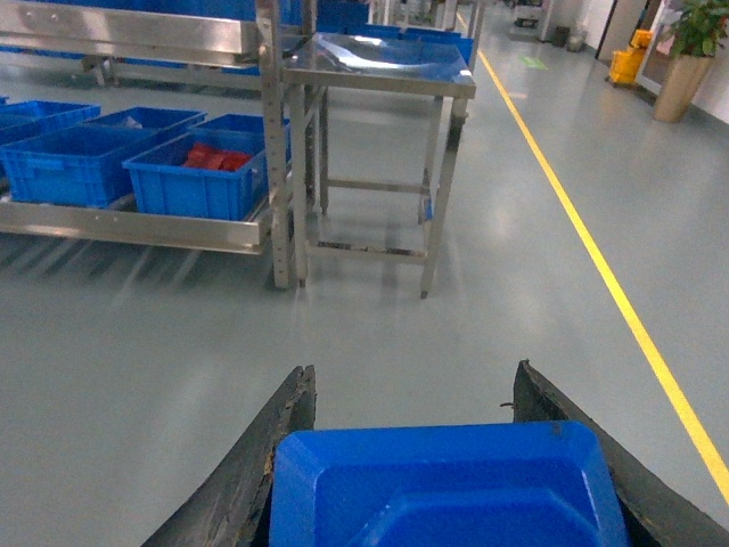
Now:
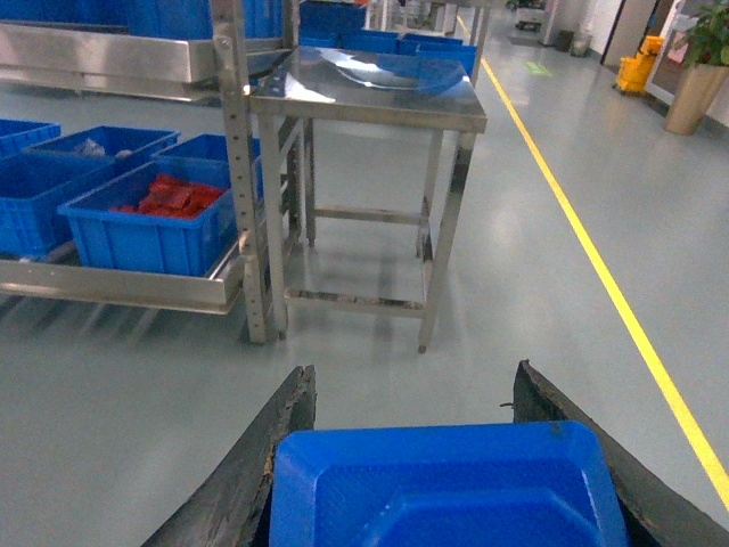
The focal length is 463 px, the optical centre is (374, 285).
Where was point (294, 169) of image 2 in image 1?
[310, 144]
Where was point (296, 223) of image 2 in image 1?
[311, 194]
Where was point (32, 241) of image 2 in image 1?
[97, 192]
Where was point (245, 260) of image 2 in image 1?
[274, 211]
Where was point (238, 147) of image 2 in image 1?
[272, 111]
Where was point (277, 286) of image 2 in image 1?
[299, 237]
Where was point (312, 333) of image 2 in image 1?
[328, 282]
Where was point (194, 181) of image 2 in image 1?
[226, 149]
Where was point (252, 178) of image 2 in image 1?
[282, 139]
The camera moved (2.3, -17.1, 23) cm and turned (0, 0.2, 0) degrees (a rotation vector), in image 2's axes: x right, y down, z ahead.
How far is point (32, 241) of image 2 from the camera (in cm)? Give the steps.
Match in image 1: (97, 192)
Lens distortion: small
With the camera's turn undone = (97, 192) rotated by (0, -0.2, 0) degrees = (95, 192)
Shift in x = 95 − 32 = 63 px
Pixels from centre = 95 − 374 = -279 px
Depth = (focal length × move right − pixels from centre × move ahead) ÷ shift = (463 × 2.3 − (-279) × 23) ÷ 63 = (1064.9 − (-6417)) ÷ 63 = 7481.9 ÷ 63 = 118.8 cm
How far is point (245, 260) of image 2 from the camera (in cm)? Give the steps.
Match in image 1: (274, 211)
Lens distortion: small
With the camera's turn undone = (274, 211) rotated by (0, -0.2, 0) degrees = (272, 211)
Shift in y = 211 − 260 = -49 px
Pixels from centre = 211 − 285 = -74 px
Depth = (focal length × move down − pixels from centre × move ahead) ÷ shift = (463 × (-17.1) − (-74) × 23) ÷ (-49) = (-7917.3 − (-1702)) ÷ (-49) = -6215.3 ÷ (-49) = 126.8 cm
